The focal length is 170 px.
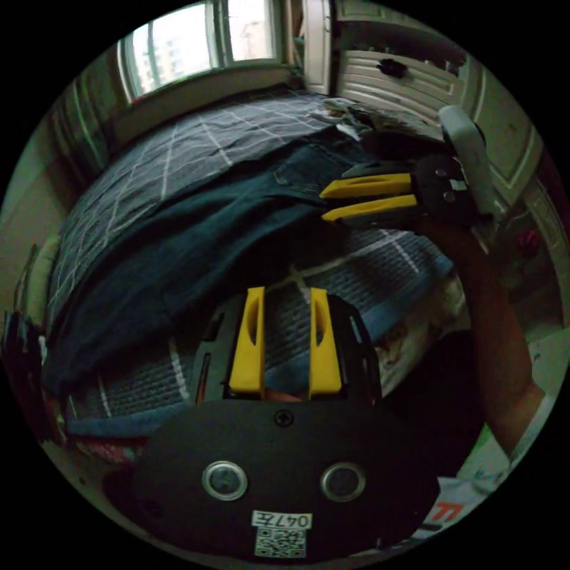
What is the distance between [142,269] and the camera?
285 mm

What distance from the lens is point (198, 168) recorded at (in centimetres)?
50.8

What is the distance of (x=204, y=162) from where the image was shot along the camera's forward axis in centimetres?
52.5

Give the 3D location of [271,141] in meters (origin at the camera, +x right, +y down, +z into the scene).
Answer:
(-0.068, -0.672, 0.578)

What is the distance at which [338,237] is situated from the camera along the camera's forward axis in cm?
35.8

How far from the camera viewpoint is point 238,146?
570 millimetres

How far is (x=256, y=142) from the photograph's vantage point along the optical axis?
578 millimetres

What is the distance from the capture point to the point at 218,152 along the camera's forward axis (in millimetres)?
553

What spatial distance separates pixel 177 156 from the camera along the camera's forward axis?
1.860ft

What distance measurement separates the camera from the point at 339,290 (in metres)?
0.320
